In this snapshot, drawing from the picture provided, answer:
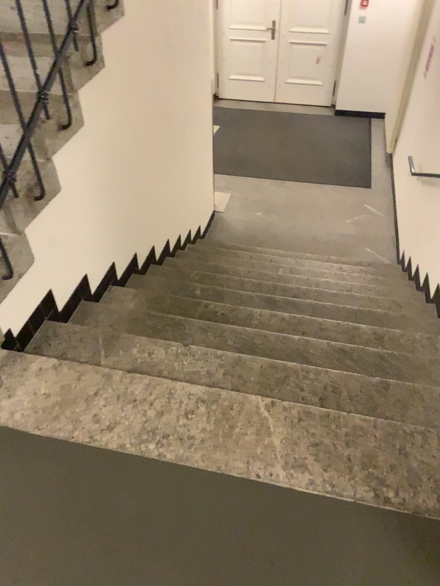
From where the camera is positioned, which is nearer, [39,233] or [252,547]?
[252,547]

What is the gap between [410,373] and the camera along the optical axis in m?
2.08

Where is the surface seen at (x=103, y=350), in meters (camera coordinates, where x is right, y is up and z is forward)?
(-0.48, -0.26, 2.02)

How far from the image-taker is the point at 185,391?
1674 millimetres

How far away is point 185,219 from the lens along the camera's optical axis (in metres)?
4.30

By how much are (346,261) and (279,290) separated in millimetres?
1325

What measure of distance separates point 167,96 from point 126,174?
0.83 meters

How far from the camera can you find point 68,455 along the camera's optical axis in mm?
1496

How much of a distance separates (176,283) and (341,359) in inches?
50.0

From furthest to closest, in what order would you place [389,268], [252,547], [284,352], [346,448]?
1. [389,268]
2. [284,352]
3. [346,448]
4. [252,547]

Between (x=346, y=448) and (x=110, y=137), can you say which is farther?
(x=110, y=137)

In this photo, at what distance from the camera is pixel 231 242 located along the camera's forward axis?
14.7 feet

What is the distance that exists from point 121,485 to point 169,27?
9.18ft

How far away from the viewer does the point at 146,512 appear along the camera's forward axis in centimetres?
137

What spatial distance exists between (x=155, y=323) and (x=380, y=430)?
3.90 feet

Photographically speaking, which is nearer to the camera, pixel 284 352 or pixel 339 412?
pixel 339 412

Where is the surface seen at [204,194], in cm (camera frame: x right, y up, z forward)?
(-15, 94, 495)

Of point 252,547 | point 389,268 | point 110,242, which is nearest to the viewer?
point 252,547

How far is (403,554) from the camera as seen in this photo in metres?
1.28

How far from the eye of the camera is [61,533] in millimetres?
1326

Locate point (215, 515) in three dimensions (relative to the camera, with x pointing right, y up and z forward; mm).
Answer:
(-10, -641, 1360)

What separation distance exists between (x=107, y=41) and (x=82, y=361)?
1507mm

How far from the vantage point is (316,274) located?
3703 mm
